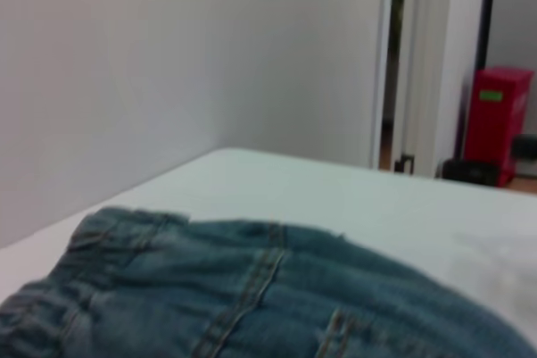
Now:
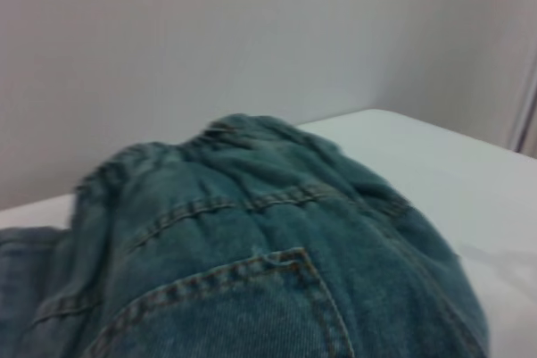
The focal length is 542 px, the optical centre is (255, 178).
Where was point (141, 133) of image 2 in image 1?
out of view
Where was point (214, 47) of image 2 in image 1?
[3, 134]
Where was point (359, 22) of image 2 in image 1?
[174, 72]
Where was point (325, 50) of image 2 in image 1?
[143, 106]
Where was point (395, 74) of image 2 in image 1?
[231, 111]
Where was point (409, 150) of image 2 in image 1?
[248, 188]
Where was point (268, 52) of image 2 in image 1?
[75, 123]
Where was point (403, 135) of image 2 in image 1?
[244, 172]
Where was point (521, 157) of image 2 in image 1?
[355, 171]
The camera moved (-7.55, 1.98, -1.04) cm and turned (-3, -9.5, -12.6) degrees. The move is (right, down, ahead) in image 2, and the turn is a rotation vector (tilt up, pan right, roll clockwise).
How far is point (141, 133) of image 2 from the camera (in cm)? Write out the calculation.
In image 1: out of view, so can't triangulate
Depth ≈ 43.5 cm
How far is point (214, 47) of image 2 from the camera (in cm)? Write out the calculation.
In image 1: (3, 134)
Lens distortion: small
Corrected for the turn = (3, 134) rotated by (3, 9.5, 12.6) degrees = (121, 67)
Disparity in x = 121 - 214 = -93 px
Pixels from centre = 121 - 255 = -134 px
Depth = (focal length × move right - pixels from centre × move ahead) / disparity = (542 × (-7.55) - (-134) × (-1.04)) / (-93) = (-4092.1 - 139.36) / (-93) = -4231.46 / (-93) = 45.5 cm
